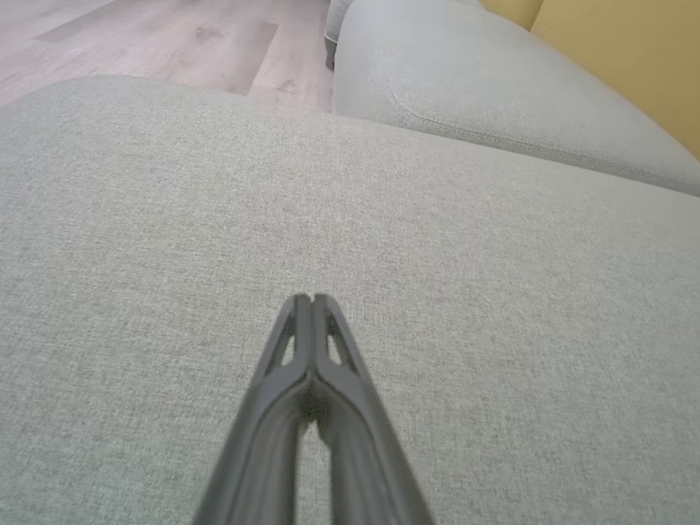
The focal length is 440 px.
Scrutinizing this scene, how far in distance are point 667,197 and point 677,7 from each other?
2.440 ft

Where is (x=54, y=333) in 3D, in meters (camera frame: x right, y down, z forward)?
(-0.124, 0.030, 0.172)

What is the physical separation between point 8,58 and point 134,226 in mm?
1424

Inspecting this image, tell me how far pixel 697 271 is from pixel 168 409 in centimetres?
36.5

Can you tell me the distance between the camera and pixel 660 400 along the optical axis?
0.225 metres

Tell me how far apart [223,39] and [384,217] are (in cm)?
180.2

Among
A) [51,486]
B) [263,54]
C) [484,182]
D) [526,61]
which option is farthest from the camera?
[263,54]

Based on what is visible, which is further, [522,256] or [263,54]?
[263,54]

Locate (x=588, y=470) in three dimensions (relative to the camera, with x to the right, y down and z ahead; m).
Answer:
(0.101, 0.088, 0.189)

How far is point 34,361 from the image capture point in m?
0.161

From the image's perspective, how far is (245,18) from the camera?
2.083m

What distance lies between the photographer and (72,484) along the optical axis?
137mm

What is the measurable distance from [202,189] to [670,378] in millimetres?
283

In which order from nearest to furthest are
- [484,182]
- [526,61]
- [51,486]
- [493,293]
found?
[51,486], [493,293], [484,182], [526,61]

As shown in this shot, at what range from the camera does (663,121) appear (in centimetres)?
89.6

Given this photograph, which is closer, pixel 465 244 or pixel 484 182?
pixel 465 244

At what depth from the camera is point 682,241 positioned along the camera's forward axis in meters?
0.364

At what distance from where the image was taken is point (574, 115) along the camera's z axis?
2.274ft

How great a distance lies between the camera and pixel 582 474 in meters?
0.188

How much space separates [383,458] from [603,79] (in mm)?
1287

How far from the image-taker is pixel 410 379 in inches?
7.84

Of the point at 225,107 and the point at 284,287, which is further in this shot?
the point at 225,107

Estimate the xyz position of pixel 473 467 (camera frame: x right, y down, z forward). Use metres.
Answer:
(0.049, 0.083, 0.178)
